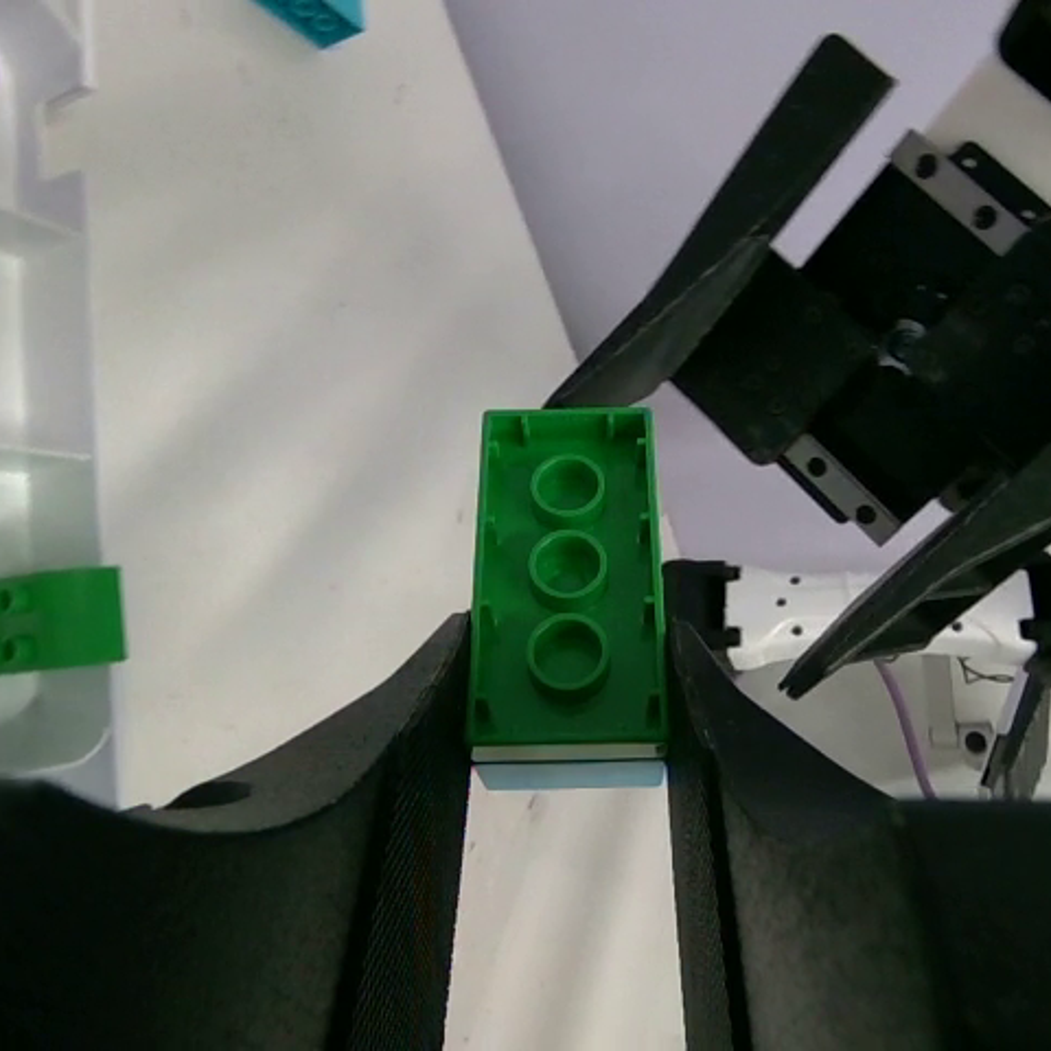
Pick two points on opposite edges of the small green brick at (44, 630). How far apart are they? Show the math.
True span ~ 3.0 cm
Opposite edges: (38, 574), (48, 668)
Span in pixels = sqrt((48 - 38)**2 + (668 - 574)**2) = 95 px
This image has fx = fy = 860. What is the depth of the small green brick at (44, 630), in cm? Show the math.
Depth = focal length * true span / span in pixels = 860 * 3.0 / 95 = 27.2 cm
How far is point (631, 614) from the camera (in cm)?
14.0
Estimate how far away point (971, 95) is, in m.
0.215
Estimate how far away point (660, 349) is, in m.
0.213
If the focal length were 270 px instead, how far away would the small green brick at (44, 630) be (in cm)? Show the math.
Depth = focal length * true span / span in pixels = 270 * 3.0 / 95 = 8.5 cm
